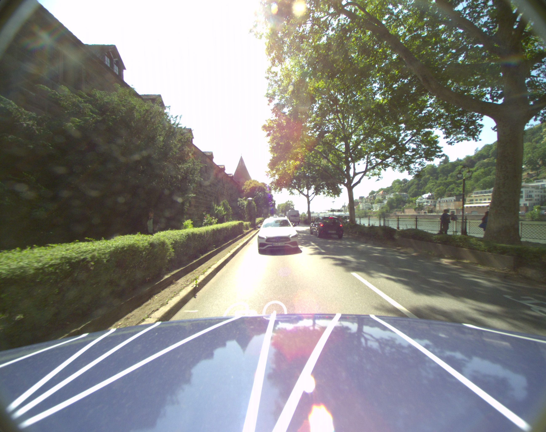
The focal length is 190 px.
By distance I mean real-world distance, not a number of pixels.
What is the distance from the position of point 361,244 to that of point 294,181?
1080 inches

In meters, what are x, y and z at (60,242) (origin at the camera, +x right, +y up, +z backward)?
(-8.36, -0.94, -7.52)

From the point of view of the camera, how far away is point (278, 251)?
8.92m

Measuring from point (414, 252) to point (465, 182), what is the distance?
524 cm

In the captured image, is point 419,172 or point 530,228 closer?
point 530,228

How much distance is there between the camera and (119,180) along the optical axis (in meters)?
7.13

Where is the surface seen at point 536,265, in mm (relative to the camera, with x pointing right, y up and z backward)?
(6116, -1091, -4467)

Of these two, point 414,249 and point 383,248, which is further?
point 383,248

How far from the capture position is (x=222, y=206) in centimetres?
2558

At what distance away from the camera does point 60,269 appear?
221cm

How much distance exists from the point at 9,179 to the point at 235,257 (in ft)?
23.4

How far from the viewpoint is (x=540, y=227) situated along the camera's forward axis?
9070 mm

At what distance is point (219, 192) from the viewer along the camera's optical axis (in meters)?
29.8

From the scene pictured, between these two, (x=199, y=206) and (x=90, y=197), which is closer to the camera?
(x=90, y=197)

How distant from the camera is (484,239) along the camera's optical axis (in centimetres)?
741

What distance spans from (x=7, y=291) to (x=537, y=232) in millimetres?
16640

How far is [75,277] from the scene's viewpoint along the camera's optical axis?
231 centimetres

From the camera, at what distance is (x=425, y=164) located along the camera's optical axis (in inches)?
814

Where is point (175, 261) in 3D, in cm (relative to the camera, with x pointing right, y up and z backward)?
(-238, -103, -462)

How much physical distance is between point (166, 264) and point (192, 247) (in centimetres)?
127

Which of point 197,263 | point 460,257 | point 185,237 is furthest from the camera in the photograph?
point 460,257

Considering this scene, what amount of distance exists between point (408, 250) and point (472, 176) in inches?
207

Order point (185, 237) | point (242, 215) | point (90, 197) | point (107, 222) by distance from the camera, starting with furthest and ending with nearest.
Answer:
point (242, 215) → point (107, 222) → point (90, 197) → point (185, 237)
